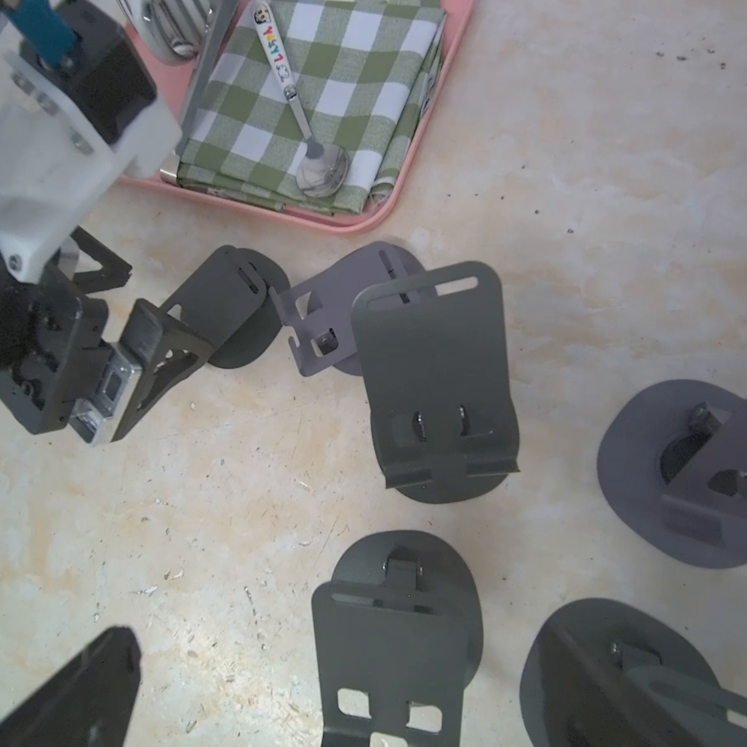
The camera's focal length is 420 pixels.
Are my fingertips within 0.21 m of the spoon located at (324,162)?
No.

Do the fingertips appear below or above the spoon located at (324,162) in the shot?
Below.

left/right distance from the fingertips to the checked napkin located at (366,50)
Right 0.016 m.

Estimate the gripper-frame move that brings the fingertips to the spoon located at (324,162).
Left 0.013 m, up 0.094 m, forward 0.258 m.

